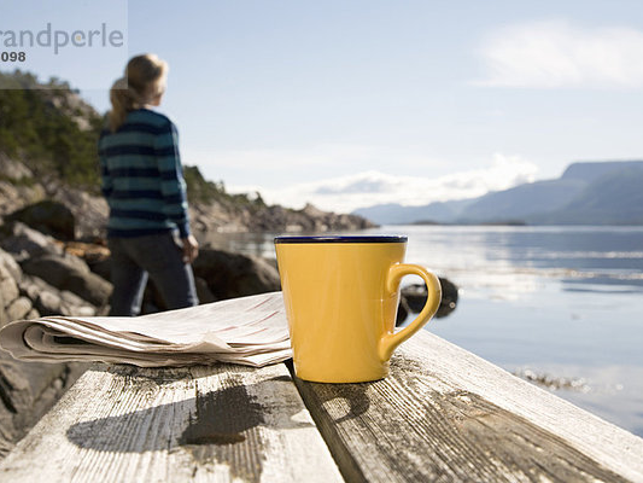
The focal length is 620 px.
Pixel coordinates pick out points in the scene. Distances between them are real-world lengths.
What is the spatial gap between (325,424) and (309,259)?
23cm

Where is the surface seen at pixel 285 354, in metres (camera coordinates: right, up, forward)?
(-0.06, -0.19, 1.06)

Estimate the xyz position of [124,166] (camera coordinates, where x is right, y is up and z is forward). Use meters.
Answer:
(-1.05, 0.40, 3.28)

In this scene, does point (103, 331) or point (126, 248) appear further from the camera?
point (126, 248)

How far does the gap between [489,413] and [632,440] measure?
0.16 m

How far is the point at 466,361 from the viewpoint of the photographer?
42.4 inches

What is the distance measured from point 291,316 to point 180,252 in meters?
2.50

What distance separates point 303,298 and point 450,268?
61.3ft

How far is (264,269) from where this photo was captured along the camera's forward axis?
26.6 ft

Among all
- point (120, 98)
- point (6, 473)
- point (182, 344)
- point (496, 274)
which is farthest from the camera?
point (496, 274)

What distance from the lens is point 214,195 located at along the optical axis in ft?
227

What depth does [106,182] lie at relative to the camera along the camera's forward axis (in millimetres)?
3464

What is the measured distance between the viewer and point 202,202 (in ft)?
209

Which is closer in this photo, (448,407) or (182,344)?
(448,407)

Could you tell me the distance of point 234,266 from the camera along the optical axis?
8.18 meters

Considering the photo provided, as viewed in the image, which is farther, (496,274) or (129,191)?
(496,274)

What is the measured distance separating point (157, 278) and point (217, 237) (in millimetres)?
37627

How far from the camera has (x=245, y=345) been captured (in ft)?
3.57

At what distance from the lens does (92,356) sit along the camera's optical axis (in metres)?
1.04

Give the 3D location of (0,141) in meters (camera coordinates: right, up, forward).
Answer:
(-17.54, 5.44, 33.33)

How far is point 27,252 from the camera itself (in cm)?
1139

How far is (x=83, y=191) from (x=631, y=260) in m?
31.9

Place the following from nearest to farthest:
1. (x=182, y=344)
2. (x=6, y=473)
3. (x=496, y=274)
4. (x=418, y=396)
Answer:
(x=6, y=473)
(x=418, y=396)
(x=182, y=344)
(x=496, y=274)
